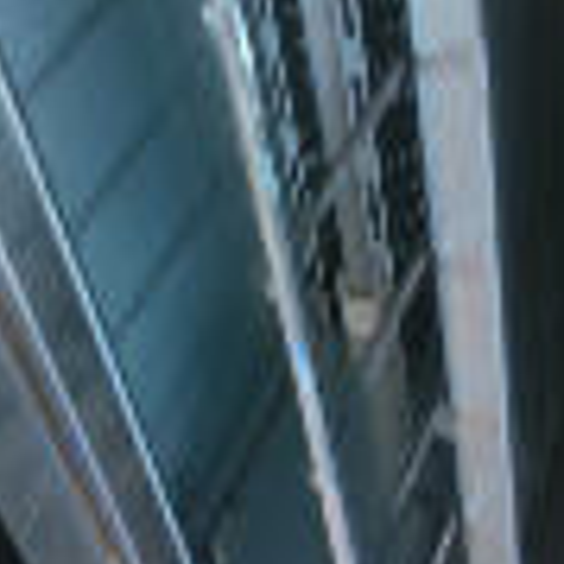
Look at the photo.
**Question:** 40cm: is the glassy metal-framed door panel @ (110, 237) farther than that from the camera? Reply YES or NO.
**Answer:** NO.

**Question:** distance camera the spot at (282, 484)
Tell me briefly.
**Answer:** Depth: 21.1cm.

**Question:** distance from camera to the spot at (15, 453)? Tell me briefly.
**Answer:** Roughly 15.8cm.

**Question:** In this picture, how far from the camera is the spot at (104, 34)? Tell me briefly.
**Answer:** About 16.6cm from the camera.

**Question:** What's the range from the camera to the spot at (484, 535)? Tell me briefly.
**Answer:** The depth is 14.7cm.

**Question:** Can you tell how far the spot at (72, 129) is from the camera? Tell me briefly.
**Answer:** About 16.2cm.

